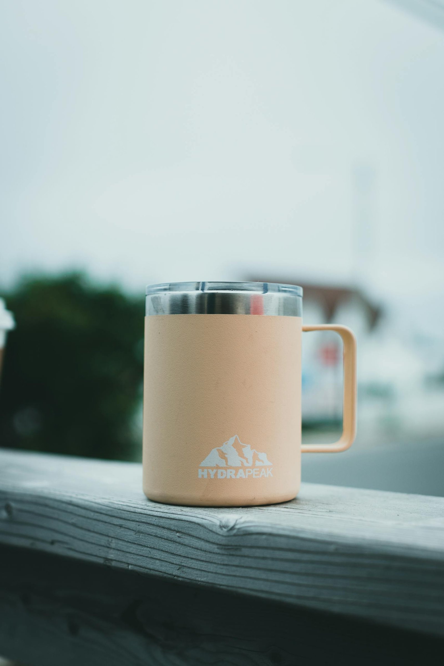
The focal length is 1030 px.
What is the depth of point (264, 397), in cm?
56.3
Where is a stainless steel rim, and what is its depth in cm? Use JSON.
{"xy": [224, 299], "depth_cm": 56.2}
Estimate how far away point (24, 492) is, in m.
0.624
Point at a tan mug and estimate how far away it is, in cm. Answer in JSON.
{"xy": [229, 392], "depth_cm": 55.8}
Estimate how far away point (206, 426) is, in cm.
55.6
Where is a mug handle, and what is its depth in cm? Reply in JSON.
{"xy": [347, 390], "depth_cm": 60.2}
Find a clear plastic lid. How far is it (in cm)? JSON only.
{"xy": [225, 288], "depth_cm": 56.9}
